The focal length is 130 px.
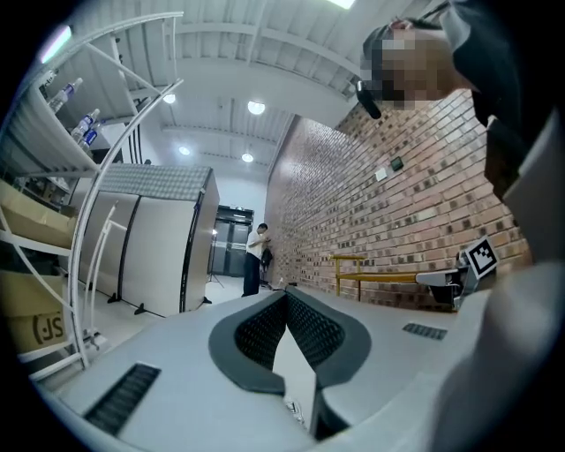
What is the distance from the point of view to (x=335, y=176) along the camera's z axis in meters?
1.517

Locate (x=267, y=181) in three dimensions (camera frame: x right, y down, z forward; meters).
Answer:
(-0.894, -2.208, 6.784)

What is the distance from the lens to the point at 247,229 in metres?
5.877

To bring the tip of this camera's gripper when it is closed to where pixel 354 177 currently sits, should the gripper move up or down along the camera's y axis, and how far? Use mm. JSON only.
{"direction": "up", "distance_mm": 517}

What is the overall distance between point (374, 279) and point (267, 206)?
539.7 centimetres

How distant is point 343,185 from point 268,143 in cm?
525.6

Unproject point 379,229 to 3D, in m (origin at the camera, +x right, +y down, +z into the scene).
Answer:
(0.722, 0.050, 0.891)

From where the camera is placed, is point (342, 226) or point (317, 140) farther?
point (317, 140)

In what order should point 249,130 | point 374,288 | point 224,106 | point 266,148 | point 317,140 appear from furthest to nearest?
point 266,148 → point 249,130 → point 224,106 → point 317,140 → point 374,288

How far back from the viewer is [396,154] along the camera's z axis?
760mm

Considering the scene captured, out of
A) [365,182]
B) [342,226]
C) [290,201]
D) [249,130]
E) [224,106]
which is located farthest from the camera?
[249,130]

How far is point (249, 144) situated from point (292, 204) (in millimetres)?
4475

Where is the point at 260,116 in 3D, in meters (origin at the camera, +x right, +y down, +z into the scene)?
(-0.873, -4.007, 4.197)

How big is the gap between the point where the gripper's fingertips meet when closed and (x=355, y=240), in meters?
1.183

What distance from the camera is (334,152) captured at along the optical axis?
1.570m

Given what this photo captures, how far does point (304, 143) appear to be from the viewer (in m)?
2.647

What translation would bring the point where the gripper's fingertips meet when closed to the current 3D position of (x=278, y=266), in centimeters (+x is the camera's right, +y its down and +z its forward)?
(-14.3, 97.9, 301.9)

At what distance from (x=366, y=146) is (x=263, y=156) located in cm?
604.8

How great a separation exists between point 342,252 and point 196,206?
5.322 feet

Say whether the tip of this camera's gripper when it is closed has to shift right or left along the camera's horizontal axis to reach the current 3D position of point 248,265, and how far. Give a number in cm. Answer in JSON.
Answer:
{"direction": "left", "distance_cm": 67.0}

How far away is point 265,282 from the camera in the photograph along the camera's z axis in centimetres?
359.0

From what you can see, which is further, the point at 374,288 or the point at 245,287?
the point at 245,287

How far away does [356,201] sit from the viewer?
115.6 cm

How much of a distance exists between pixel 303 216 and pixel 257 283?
4.900 feet

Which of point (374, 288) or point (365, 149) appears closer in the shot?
point (374, 288)

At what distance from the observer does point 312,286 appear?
1.640 metres

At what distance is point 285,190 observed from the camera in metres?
3.487
